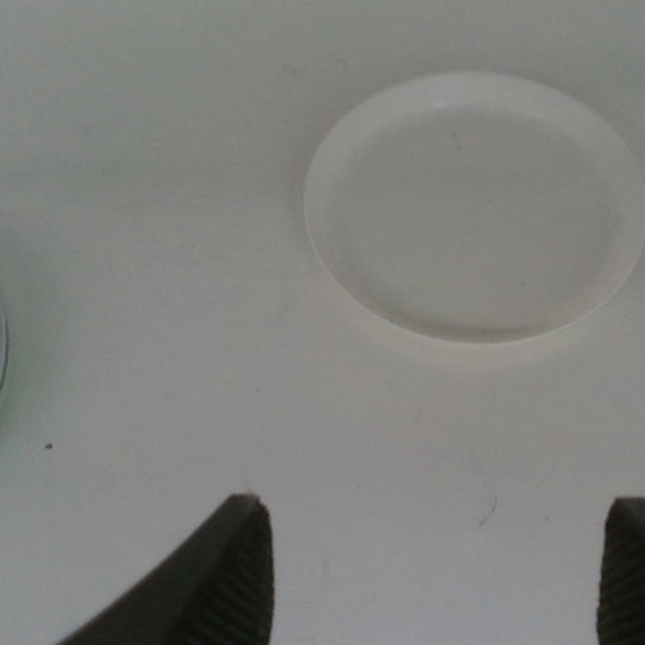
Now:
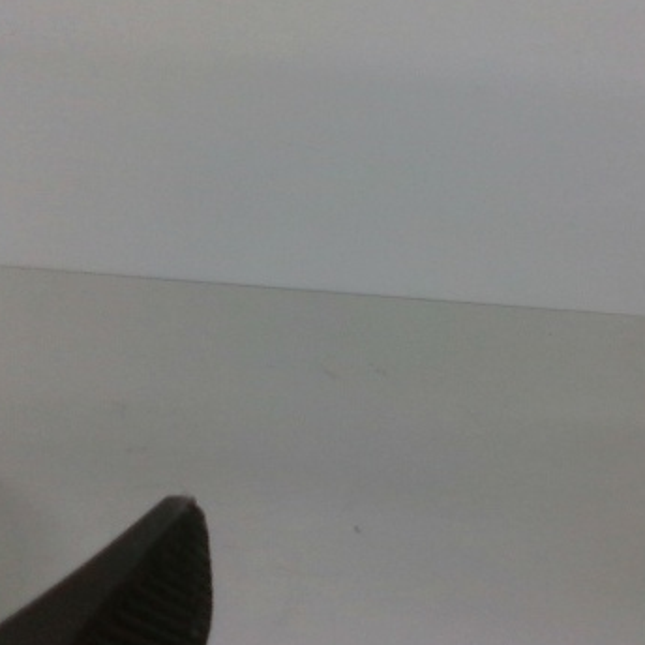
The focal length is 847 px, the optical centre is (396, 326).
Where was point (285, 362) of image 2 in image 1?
[244, 61]
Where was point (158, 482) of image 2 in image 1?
[141, 207]
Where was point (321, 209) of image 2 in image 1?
out of view
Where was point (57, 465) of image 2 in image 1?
[37, 201]
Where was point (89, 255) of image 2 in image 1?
out of view
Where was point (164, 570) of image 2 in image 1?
on the gripper
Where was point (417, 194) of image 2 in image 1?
out of view
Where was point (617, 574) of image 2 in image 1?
[592, 242]
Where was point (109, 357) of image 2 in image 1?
[59, 77]
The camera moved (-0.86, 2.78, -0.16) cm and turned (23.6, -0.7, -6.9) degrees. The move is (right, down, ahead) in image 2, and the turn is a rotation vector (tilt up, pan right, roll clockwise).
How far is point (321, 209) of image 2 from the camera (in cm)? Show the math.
In image 1: out of view, so can't triangulate
Estimated depth: about 59.8 cm
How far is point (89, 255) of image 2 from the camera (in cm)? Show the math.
In image 1: out of view, so can't triangulate
Estimated depth: about 63.4 cm
